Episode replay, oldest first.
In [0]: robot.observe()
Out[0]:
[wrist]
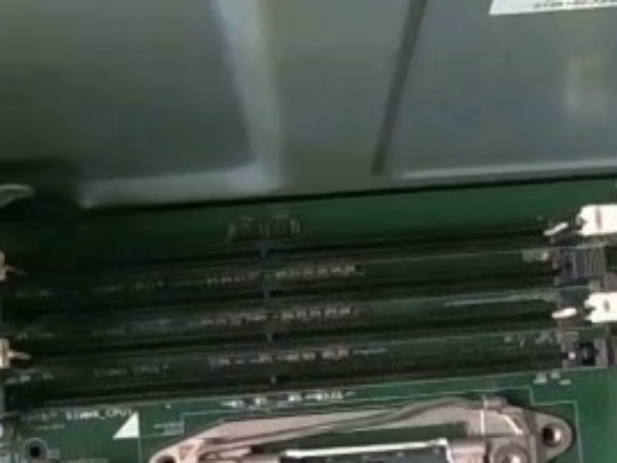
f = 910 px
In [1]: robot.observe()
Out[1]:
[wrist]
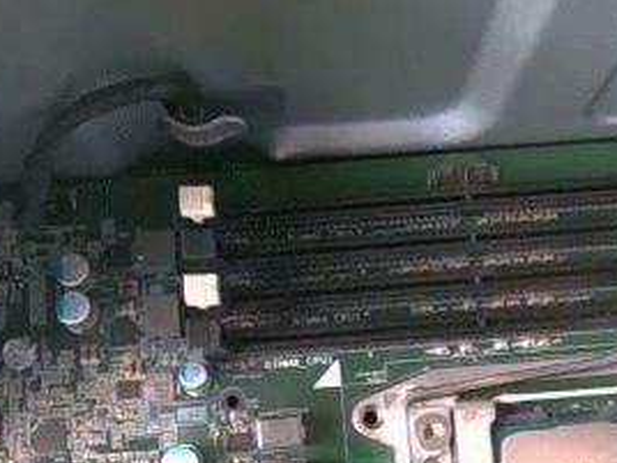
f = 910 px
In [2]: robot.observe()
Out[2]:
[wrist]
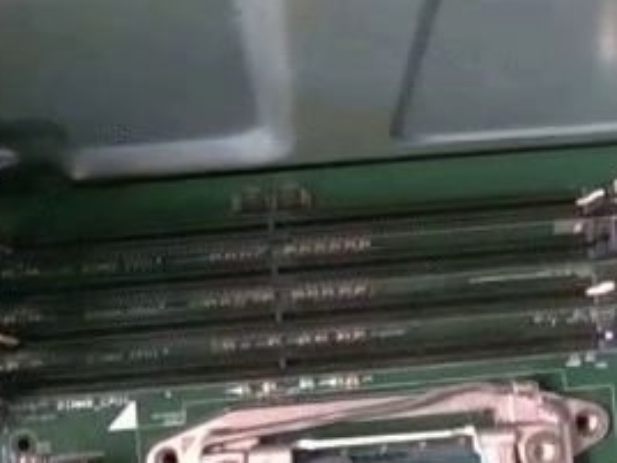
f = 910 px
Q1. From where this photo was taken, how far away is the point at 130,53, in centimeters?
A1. Roughly 15.3 centimetres from the viewpoint.

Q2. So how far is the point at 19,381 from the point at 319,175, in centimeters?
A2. Roughly 8.1 centimetres in a straight line.

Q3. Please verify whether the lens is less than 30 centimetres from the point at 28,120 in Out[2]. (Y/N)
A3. Y.

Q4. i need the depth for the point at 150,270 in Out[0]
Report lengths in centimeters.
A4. 22.5 centimetres from the camera.

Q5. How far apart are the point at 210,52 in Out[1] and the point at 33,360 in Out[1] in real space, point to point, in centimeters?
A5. The distance is about 8.6 centimetres.

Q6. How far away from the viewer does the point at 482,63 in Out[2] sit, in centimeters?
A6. 16.2 centimetres from the camera.

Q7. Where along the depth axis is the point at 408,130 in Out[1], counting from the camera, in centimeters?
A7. Somewhere near 22.1 centimetres.

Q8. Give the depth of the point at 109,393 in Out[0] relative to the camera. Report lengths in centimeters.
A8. Roughly 21.7 centimetres from the viewpoint.

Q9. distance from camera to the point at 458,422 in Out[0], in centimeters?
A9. 21.6 centimetres or so.

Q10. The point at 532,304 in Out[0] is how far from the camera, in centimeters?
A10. Depth: 22.1 centimetres.

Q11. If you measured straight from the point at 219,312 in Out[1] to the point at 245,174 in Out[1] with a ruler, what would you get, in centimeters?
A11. Close to 3.8 centimetres.

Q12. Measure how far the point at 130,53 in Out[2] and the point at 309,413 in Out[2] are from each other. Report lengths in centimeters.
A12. The distance is about 8.8 centimetres.

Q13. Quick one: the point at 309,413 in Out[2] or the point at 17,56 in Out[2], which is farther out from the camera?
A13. The point at 309,413 in Out[2], it's more distant.

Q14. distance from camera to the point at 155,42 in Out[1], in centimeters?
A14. About 17.6 centimetres from the camera.

